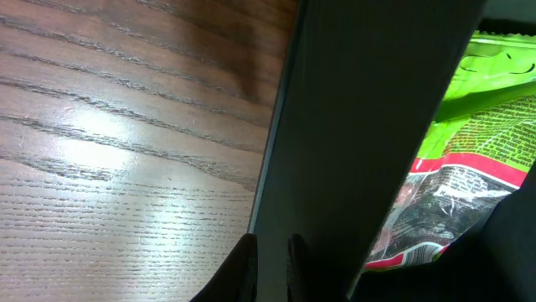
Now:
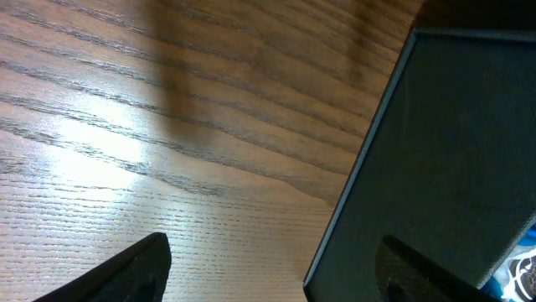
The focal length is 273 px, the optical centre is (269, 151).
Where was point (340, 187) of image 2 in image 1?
[257, 168]
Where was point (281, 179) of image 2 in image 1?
[179, 159]
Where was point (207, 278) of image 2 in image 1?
[117, 275]
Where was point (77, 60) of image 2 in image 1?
out of view
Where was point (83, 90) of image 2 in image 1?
out of view
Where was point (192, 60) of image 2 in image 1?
[18, 13]
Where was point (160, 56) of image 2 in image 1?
out of view
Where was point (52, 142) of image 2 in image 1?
out of view
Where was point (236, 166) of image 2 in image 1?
[117, 145]
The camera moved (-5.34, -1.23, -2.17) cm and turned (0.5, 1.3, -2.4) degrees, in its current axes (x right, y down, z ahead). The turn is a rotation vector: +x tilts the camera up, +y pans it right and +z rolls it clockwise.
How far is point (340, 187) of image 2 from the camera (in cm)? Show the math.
In image 1: (257, 168)
Lens distortion: small
Without the rotation = (257, 168) rotated by (-0.5, -1.3, 2.4) degrees = (250, 170)
Disparity in x = 250 - 340 = -90 px
Pixels from centre = 250 - 269 = -19 px
Depth = (focal length · move right - pixels from centre · move ahead) / disparity = (273 · (-5.34) - (-19) · (-2.17)) / (-90) = (-1457.82 - 41.23) / (-90) = -1499.05 / (-90) = 16.7 cm
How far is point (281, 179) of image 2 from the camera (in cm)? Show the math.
In image 1: (179, 159)
Lens distortion: small
Without the rotation = (179, 159) rotated by (-0.5, -1.3, 2.4) degrees = (172, 158)
Disparity in x = 172 - 281 = -109 px
Pixels from centre = 172 - 269 = -97 px
Depth = (focal length · move right - pixels from centre · move ahead) / disparity = (273 · (-5.34) - (-97) · (-2.17)) / (-109) = (-1457.82 - 210.49) / (-109) = -1668.31 / (-109) = 15.3 cm
